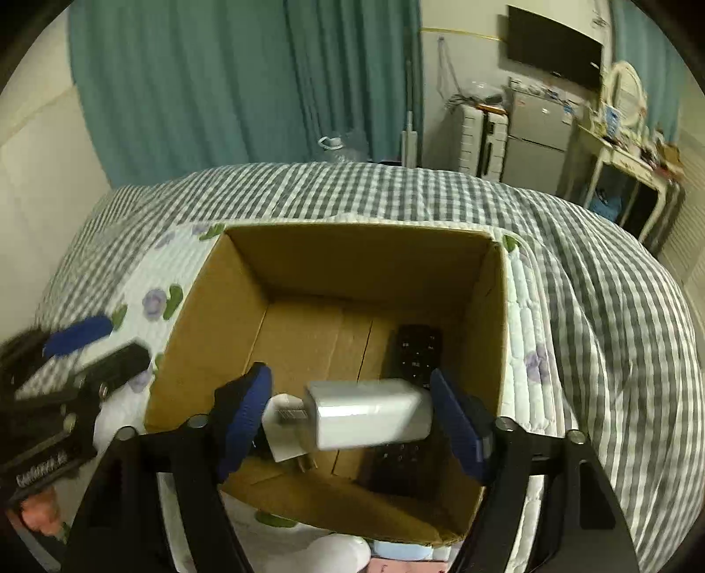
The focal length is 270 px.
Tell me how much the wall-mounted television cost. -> Can't tell from the photo.
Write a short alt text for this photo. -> A robotic gripper holds a white object above an open cardboard box on a bed.
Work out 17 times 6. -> 102
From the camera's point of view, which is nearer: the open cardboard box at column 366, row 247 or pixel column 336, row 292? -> the open cardboard box at column 366, row 247
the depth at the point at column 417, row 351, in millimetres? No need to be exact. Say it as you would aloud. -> two hundred twenty-six millimetres
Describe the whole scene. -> A gripper with blue-padded jaws holds a white object over a brown container resting on a bed with checked bedding. Behind the bed are teal curtains, a dark television on the wall, a small grey fridge and a cream dressing table with an oval mirror.
